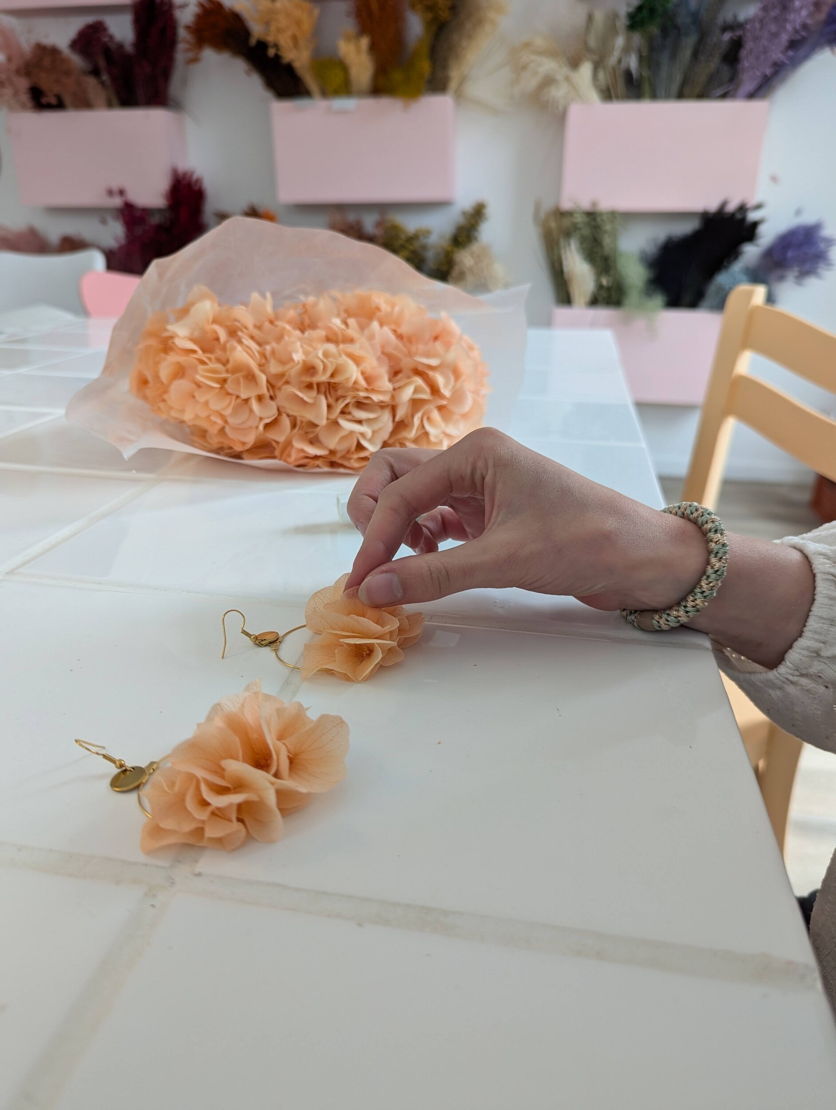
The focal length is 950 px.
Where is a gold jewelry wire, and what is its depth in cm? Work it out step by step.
Position in the image: (122, 765)
Edge pixels: (77, 739), (147, 782)
Size in pixels = √((147 - 77)² + (782 - 739)²) = 82 px
Real size ≈ 2.8 cm
Depth = focal length × real size / size in pixels = 950 × 2.8 / 82 = 32.4 cm
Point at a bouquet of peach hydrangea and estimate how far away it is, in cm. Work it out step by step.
Position in the image: (301, 354)
Edge pixels: (108, 358), (521, 351)
Size in pixels = √((521 - 108)² + (358 - 351)²) = 413 px
Real size ≈ 24.6 cm
Depth = focal length × real size / size in pixels = 950 × 24.6 / 413 = 56.6 cm
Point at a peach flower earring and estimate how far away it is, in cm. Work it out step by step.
Position in the image: (235, 773)
Edge pixels: (140, 806), (346, 733)
Size in pixels = √((346 - 140)² + (806 - 733)²) = 219 px
Real size ≈ 6.9 cm
Depth = focal length × real size / size in pixels = 950 × 6.9 / 219 = 29.9 cm
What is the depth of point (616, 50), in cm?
165.0
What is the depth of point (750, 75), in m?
1.585
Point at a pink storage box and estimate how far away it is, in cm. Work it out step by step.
Position in the image: (662, 156)
Edge pixels: (564, 162), (762, 144)
Size in pixels = √((762 - 564)² + (162 - 144)²) = 199 px
Real size ≈ 34.8 cm
Depth = focal length × real size / size in pixels = 950 × 34.8 / 199 = 166.1 cm
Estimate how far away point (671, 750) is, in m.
0.320
